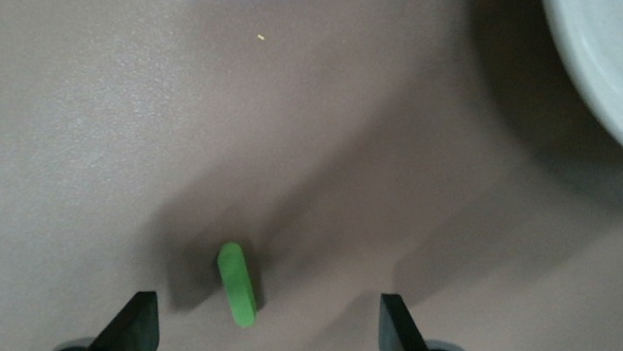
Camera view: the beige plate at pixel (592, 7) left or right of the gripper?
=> Pretty sure it's right.
